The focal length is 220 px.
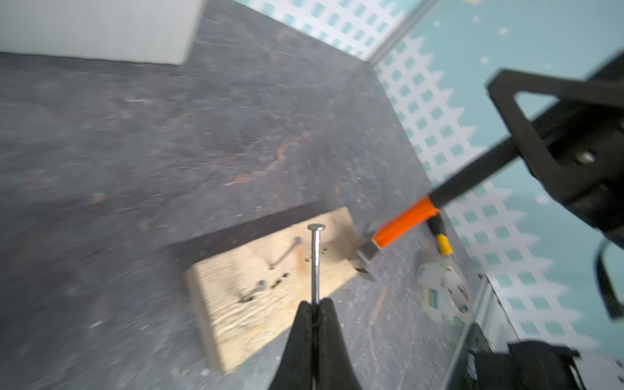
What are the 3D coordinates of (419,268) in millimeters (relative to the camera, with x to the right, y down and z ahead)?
(214, 135, 441)

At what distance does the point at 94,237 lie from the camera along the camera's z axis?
0.581 ft

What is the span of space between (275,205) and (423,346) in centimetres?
32.2

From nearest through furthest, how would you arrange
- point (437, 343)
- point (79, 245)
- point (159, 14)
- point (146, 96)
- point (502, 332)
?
point (79, 245), point (159, 14), point (146, 96), point (437, 343), point (502, 332)

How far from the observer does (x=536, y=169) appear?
0.14 metres

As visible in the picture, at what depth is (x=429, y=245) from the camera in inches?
19.79

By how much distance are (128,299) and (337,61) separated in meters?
0.61

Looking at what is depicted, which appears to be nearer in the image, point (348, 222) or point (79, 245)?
point (79, 245)

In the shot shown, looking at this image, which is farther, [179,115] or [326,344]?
[179,115]

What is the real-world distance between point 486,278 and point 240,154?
0.73 m

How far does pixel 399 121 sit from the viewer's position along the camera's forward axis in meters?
0.69

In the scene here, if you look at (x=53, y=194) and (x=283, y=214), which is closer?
(x=53, y=194)

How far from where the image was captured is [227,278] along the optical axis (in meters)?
0.19

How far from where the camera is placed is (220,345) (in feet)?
0.55

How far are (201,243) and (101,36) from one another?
189mm

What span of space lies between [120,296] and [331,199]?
267 mm

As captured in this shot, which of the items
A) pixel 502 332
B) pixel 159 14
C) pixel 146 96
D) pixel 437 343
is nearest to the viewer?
pixel 159 14

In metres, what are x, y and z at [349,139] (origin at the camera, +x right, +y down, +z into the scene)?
(0.081, -0.111, 0.468)

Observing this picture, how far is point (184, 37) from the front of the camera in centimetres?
23.1

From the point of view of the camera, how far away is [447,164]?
66.1cm

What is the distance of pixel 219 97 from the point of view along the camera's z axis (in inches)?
11.86

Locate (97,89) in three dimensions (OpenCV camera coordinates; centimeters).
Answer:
(-20.8, -9.6, 21.5)

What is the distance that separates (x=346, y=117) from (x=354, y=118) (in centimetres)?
3.0
